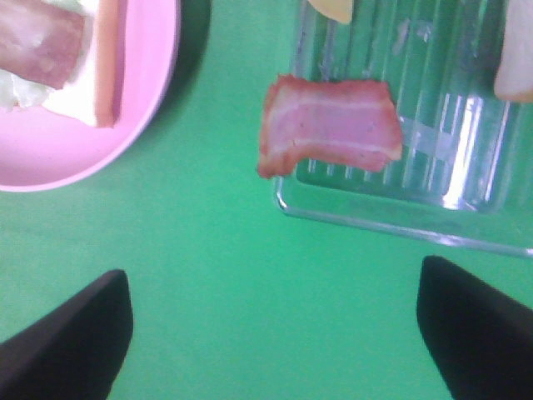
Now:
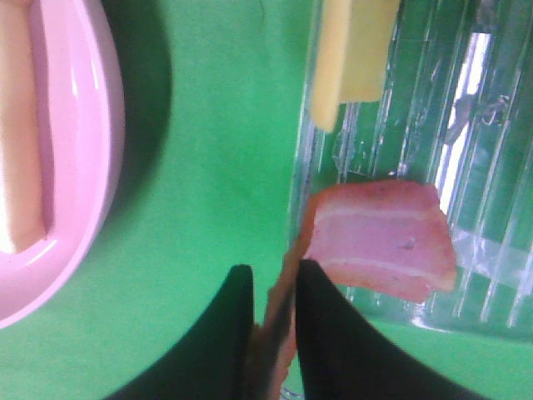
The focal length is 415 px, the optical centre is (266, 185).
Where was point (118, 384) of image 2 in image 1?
[154, 253]
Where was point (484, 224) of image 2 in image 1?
[421, 113]
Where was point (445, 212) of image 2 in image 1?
[394, 103]
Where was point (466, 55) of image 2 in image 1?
out of view
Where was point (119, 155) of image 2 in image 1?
[175, 55]
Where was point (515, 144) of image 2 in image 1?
[439, 55]
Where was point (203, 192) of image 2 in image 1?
[227, 93]
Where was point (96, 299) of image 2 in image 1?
[143, 180]
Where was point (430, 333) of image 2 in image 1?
[388, 200]
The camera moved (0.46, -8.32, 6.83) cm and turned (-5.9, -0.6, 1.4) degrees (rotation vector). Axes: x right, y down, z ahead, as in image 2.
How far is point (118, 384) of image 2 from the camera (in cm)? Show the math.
In image 1: (154, 253)
Lens distortion: small
Without the rotation = (154, 253) rotated by (5.9, 0.6, -1.4) degrees = (161, 212)
Disparity in y = 212 − 384 = -172 px
Pixels from centre = 212 − 185 = 27 px
Depth = (focal length × move down − pixels from centre × move ahead) / disparity = (415 × (-8.32) − 27 × 6.83) / (-172) = (-3452.8 − 184.41) / (-172) = -3637.21 / (-172) = 21.1 cm
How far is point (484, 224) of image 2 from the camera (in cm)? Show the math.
In image 1: (421, 113)
Lens distortion: small
Without the rotation = (421, 113) rotated by (5.9, 0.6, -1.4) degrees = (427, 64)
Disparity in y = 64 − 224 = -160 px
Pixels from centre = 64 − 185 = -121 px
Depth = (focal length × move down − pixels from centre × move ahead) / disparity = (415 × (-8.32) − (-121) × 6.83) / (-160) = (-3452.8 − (-826.43)) / (-160) = -2626.37 / (-160) = 16.4 cm
